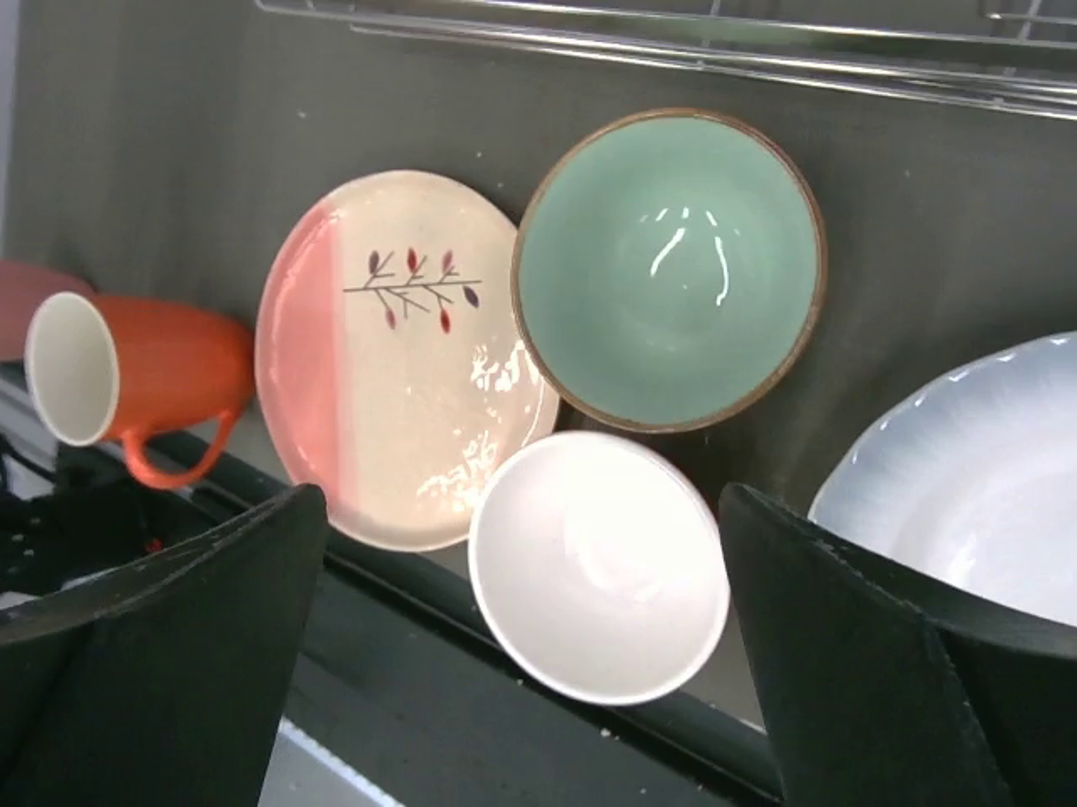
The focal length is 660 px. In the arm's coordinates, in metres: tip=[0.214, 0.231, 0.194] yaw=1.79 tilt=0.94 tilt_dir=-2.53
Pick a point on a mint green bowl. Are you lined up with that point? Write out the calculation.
Mint green bowl: pixel (670, 253)
Where the gripper would land, going straight down: (701, 444)
Offset right in the picture ≈ -0.008 m
Offset up in the picture ≈ 0.084 m
Picture right, in the arm's axes = (cos(yaw), sin(yaw)) = (cos(1.79), sin(1.79)) = (-0.217, 0.976)
Picture up, in the arm's axes = (-sin(yaw), cos(yaw)) = (-0.976, -0.217)
Move = offset right × picture right + offset up × picture up = -0.008 × (-0.217, 0.976) + 0.084 × (-0.976, -0.217) = (-0.080, -0.026) m
Goal = tip + move = (0.214, 0.231) + (-0.080, -0.026) = (0.134, 0.205) m
Length of the move = √((-0.080)² + (-0.026)²) = 0.084 m
Lined up (within 0.02 m)? 0.084 ≥ 0.02, so no
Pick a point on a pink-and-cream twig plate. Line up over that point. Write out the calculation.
Pink-and-cream twig plate: pixel (401, 387)
Where the gripper would land, going straight down: (701, 444)
Offset right in the picture ≈ -0.167 m
Offset up in the picture ≈ 0.025 m
Picture right, in the arm's axes = (cos(yaw), sin(yaw)) = (cos(1.79), sin(1.79)) = (-0.217, 0.976)
Picture up, in the arm's axes = (-sin(yaw), cos(yaw)) = (-0.976, -0.217)
Move = offset right × picture right + offset up × picture up = -0.167 × (-0.217, 0.976) + 0.025 × (-0.976, -0.217) = (0.012, -0.168) m
Goal = tip + move = (0.214, 0.231) + (0.012, -0.168) = (0.226, 0.063) m
Length of the move = √(0.012² + (-0.168)²) = 0.168 m
Lined up already (within 0.02 m)? 0.168 ≥ 0.02, so no
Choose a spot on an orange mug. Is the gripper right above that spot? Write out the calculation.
Orange mug: pixel (122, 369)
Where the gripper would land, going straight down: (701, 444)
Offset right in the picture ≈ -0.271 m
Offset up in the picture ≈ 0.033 m
Picture right, in the arm's axes = (cos(yaw), sin(yaw)) = (cos(1.79), sin(1.79)) = (-0.217, 0.976)
Picture up, in the arm's axes = (-sin(yaw), cos(yaw)) = (-0.976, -0.217)
Move = offset right × picture right + offset up × picture up = -0.271 × (-0.217, 0.976) + 0.033 × (-0.976, -0.217) = (0.027, -0.272) m
Goal = tip + move = (0.214, 0.231) + (0.027, -0.272) = (0.241, -0.041) m
Length of the move = √(0.027² + (-0.272)²) = 0.273 m
Lined up (within 0.02 m)? 0.273 ≥ 0.02, so no
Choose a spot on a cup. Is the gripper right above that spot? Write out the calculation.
Cup: pixel (596, 564)
Where the gripper would land, going straight down: (701, 444)
Offset right in the picture ≈ -0.048 m
Offset up in the picture ≈ -0.060 m
Picture right, in the arm's axes = (cos(yaw), sin(yaw)) = (cos(1.79), sin(1.79)) = (-0.217, 0.976)
Picture up, in the arm's axes = (-sin(yaw), cos(yaw)) = (-0.976, -0.217)
Move = offset right × picture right + offset up × picture up = -0.048 × (-0.217, 0.976) + (-0.060) × (-0.976, -0.217) = (0.069, -0.034) m
Goal = tip + move = (0.214, 0.231) + (0.069, -0.034) = (0.283, 0.197) m
Length of the move = √(0.069² + (-0.034)²) = 0.077 m
Lined up (within 0.02 m)? 0.077 ≥ 0.02, so no
